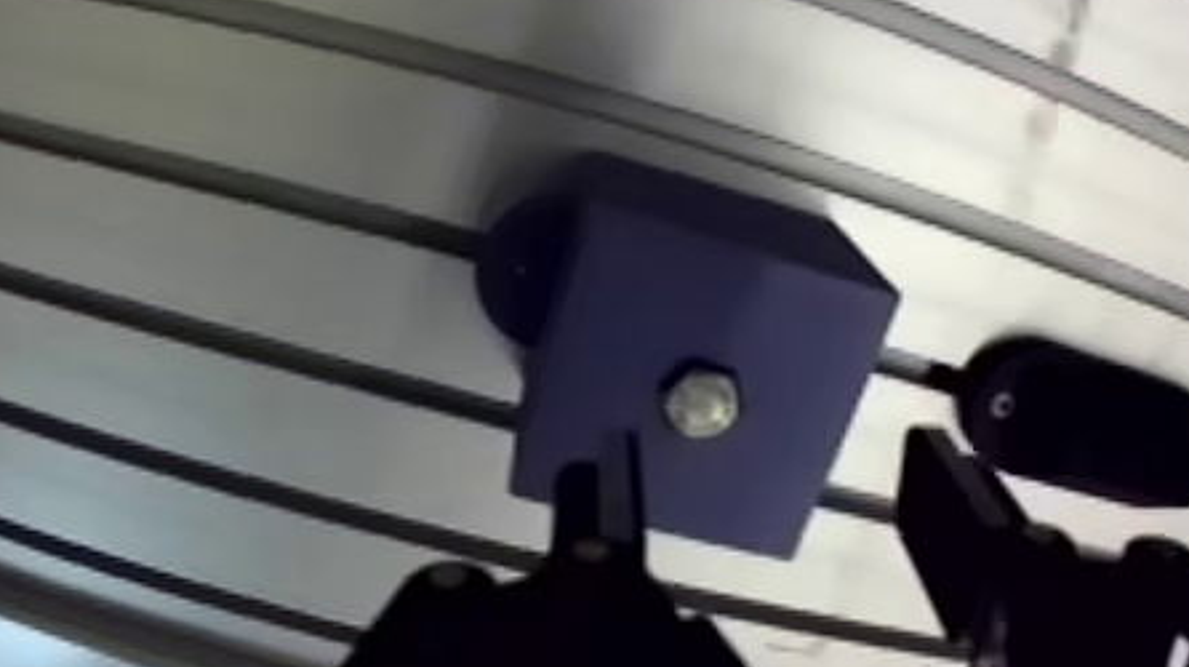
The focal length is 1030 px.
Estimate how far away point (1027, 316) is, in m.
0.30
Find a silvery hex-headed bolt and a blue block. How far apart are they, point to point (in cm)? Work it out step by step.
Silvery hex-headed bolt: pixel (702, 406), depth ≈ 23.5 cm
Blue block: pixel (657, 294), depth ≈ 22.8 cm
Gap in the image plane ≈ 2.8 cm
Depth gap = 23.5 − 22.8 = 0.7 cm
Straight-line distance = √(gap in the image plane² + depth gap²) = √(2.8² + 0.7²) = 2.9 cm
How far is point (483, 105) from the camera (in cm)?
28.0
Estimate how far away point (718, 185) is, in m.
0.29
